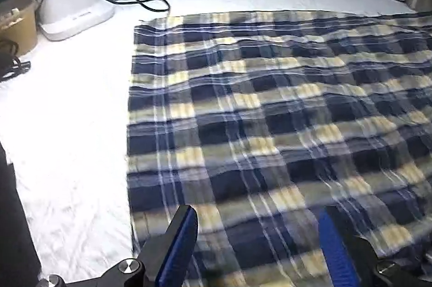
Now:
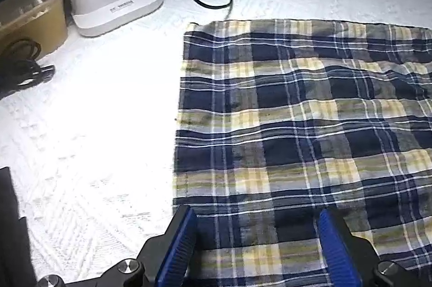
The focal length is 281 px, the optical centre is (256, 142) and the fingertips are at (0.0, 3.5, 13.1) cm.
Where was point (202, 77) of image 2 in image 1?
[148, 55]
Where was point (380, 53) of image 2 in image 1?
[284, 31]
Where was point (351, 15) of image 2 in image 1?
[266, 10]
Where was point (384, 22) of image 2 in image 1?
[289, 9]
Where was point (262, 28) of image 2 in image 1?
[191, 20]
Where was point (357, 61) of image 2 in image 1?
[264, 36]
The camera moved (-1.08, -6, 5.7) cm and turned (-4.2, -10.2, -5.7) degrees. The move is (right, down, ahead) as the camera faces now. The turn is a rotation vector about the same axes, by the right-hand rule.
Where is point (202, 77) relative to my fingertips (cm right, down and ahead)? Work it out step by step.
Same point in image 1: (148, 55)
Lens distortion: too large to triangulate
Depth by eye: about 18.5 cm
Right of the camera = (x - centre x) * depth / focal length = (202 - 256) * 18.5 / 281 = -3.6 cm
Down from the camera = (y - centre y) * depth / focal length = (77 - 142) * 18.5 / 281 = -4.3 cm
From the fingertips = (right, down, depth) - fingertips = (-3.6, -4.3, 18.5) - (0.0, 3.5, 13.1) = (-3.6, -7.8, 5.4) cm
If I closed now, would that point be between the fingertips? no
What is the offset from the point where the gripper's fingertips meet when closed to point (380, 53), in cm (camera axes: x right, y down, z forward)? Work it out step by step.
Same point in image 1: (284, 31)
Lens distortion: significant, but it mostly cancels in the depth
Corrected for the turn = (284, 31) rotated by (4.2, 10.2, 5.7) degrees = (351, 8)
Parallax in y = 8 - 53 = -45 px
Pixels from centre = 8 - 142 = -134 px
Depth = (focal length * move down - pixels from centre * move ahead) / parallax = (281 * (-6) - (-134) * 5.7) / (-45) = (-1686 - (-763.8)) / (-45) = -922.2 / (-45) = 20.5 cm
Right of the camera: about 10.2 cm
Down from the camera: about -7.3 cm
From the fingertips = (right, down, depth) - fingertips = (10.2, -7.3, 20.5) - (0.0, 3.5, 13.1) = (10.2, -10.8, 7.4) cm
If I closed now, would that point be between the fingertips? no
